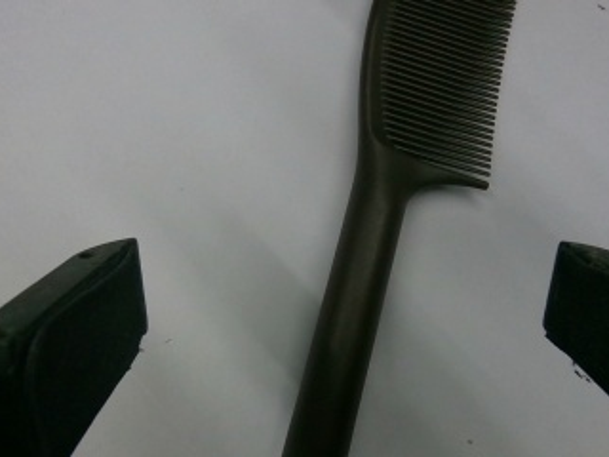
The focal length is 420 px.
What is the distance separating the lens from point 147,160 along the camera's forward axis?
14.9 centimetres

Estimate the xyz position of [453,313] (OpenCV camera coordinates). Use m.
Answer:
(0.051, 0.029, 0.142)

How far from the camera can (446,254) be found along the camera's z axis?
14.4cm

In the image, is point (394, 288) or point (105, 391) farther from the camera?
point (394, 288)

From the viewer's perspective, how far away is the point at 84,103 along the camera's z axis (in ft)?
0.50

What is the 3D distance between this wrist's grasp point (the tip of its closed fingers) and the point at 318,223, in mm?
35

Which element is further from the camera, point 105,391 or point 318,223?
point 318,223

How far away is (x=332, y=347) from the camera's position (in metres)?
0.13

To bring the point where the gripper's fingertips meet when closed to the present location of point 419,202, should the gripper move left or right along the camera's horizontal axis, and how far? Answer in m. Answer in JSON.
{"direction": "right", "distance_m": 0.031}

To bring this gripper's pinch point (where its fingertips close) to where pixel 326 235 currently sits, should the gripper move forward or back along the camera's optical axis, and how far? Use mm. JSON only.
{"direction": "forward", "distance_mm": 33}

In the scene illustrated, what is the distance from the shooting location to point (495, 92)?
0.15 metres

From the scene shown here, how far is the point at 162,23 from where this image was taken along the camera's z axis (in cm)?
15.5

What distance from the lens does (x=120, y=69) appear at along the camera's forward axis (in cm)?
15.3

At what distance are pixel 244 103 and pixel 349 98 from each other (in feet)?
0.13

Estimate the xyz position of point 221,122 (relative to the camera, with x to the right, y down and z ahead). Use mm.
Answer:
(-30, -38, 150)

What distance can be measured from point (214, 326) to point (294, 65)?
0.10 meters

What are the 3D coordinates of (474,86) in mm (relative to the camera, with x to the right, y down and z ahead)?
(61, -51, 147)

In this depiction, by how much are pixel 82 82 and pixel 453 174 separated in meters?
0.14

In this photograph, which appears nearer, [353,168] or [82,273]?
[82,273]

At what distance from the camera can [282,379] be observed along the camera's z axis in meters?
0.14

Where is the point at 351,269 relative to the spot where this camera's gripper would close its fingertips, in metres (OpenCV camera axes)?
(0.004, 0.006, 0.017)

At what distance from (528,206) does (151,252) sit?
0.13 meters

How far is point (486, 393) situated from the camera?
0.454 feet

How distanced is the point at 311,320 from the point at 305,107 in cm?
7.6
